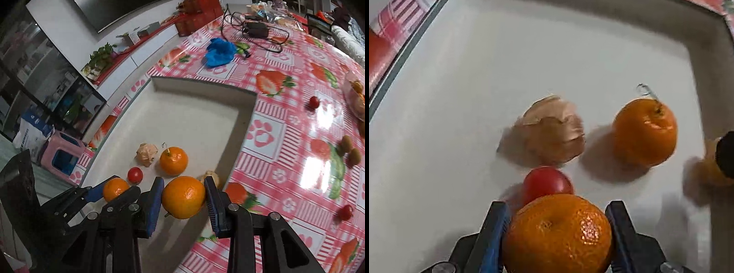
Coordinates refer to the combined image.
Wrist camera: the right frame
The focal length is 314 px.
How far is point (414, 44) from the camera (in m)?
0.154
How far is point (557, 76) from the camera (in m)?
0.196
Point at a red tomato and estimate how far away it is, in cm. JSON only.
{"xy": [547, 185], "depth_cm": 13.2}
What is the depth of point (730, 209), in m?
0.161
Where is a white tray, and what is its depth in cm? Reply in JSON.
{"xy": [605, 24], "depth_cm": 23.4}
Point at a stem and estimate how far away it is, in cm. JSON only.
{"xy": [658, 108], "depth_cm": 15.0}
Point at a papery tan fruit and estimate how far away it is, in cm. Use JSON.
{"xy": [551, 131], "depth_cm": 14.7}
